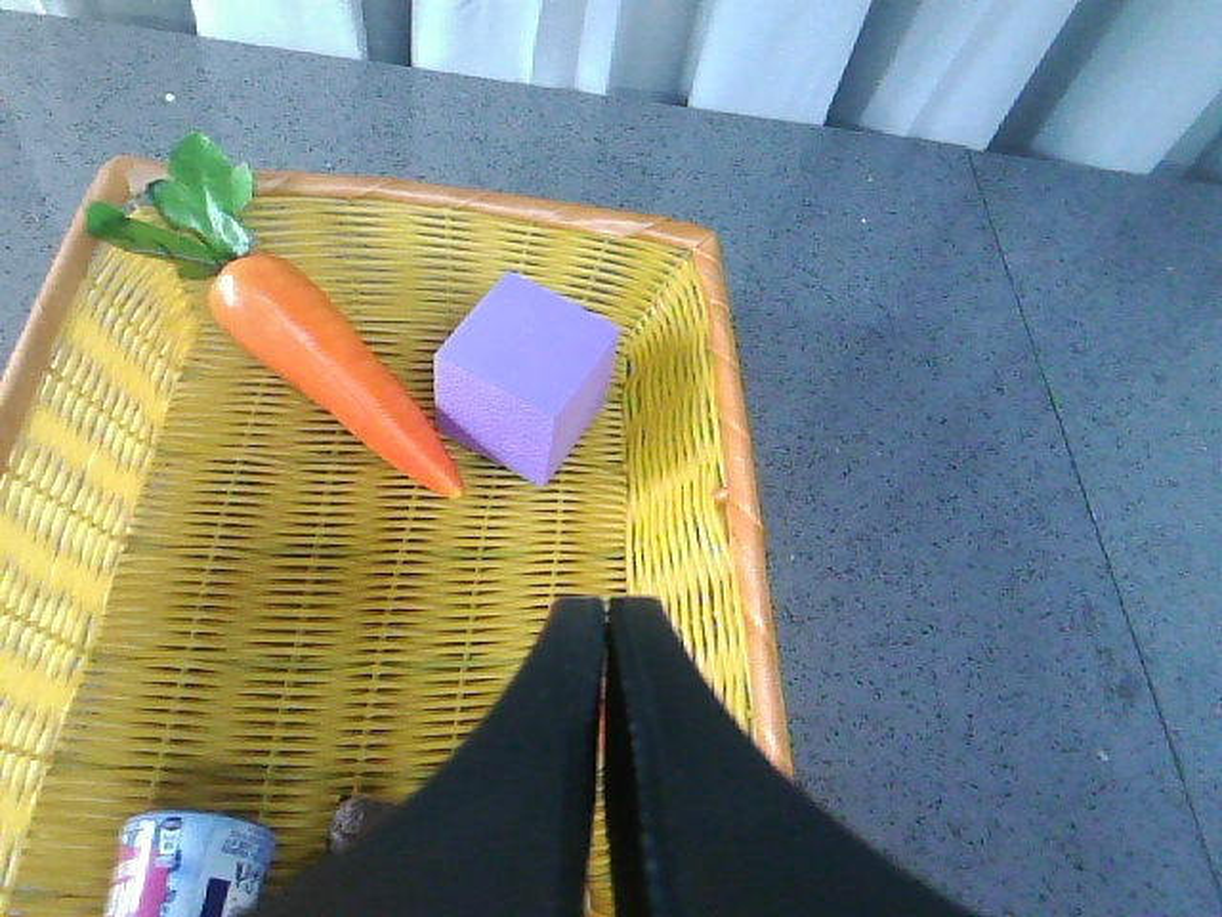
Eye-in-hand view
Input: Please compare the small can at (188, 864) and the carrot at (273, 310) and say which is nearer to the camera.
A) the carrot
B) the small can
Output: B) the small can
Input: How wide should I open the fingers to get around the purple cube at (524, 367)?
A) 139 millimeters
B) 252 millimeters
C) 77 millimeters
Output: C) 77 millimeters
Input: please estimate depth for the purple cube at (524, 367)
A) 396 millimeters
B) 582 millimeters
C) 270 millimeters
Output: A) 396 millimeters
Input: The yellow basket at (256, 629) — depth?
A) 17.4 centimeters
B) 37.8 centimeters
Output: B) 37.8 centimeters
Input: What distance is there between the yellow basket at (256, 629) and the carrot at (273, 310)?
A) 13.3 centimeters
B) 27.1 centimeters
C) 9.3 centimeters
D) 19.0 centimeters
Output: A) 13.3 centimeters
